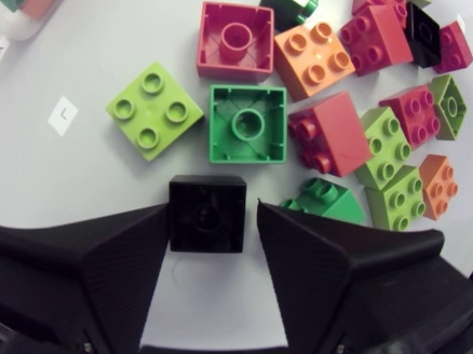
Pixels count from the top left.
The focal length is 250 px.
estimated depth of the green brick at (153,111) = 10cm
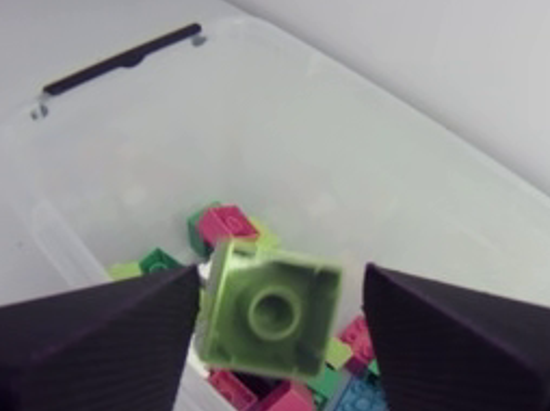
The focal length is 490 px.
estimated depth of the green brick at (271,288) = 12cm
